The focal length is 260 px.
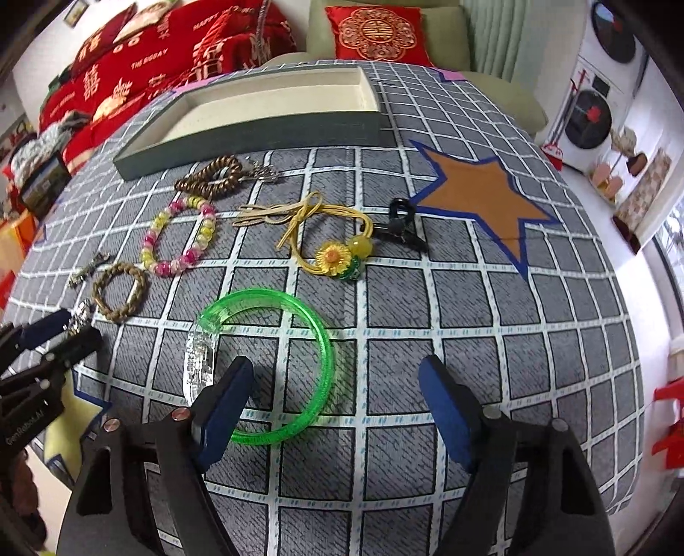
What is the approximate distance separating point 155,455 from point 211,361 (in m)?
0.071

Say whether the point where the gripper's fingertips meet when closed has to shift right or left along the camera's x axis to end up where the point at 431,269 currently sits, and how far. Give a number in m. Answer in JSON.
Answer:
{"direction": "right", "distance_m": 0.056}

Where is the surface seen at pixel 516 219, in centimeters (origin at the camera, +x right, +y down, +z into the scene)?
(14.5, -5.8, 16.8)

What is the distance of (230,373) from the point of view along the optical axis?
0.301 feet

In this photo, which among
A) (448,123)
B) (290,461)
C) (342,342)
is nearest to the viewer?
(290,461)

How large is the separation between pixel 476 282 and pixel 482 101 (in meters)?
0.394

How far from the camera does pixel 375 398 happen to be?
11.4 centimetres

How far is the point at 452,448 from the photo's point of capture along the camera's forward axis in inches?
2.61

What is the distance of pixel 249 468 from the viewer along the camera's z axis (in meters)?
0.099

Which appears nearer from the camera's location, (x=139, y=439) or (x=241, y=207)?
(x=139, y=439)

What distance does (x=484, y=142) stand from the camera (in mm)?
230

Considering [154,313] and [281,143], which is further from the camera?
[281,143]

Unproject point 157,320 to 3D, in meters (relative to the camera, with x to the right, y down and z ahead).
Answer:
(-0.109, 0.017, 0.134)

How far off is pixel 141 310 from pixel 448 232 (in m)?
0.209

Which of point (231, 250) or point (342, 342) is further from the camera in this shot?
point (231, 250)

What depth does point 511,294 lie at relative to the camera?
13.7 cm

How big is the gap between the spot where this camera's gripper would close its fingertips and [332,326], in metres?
0.019

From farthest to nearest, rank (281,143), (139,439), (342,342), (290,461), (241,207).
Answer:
(281,143), (241,207), (342,342), (290,461), (139,439)

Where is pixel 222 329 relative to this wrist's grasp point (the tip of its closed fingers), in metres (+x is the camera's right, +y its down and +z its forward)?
(-0.062, -0.016, 0.003)

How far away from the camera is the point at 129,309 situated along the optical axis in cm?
13.4

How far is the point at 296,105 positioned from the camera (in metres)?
0.262

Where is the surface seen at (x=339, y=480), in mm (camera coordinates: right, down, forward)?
(2, 85, 97)

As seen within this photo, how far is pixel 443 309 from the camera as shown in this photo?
0.134 m

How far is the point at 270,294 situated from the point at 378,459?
3.78 inches

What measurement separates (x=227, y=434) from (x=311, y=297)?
0.272ft

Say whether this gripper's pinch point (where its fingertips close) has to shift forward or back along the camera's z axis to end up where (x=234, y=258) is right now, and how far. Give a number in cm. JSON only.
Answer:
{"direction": "forward", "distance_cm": 2.4}

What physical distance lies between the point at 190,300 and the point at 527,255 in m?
0.228
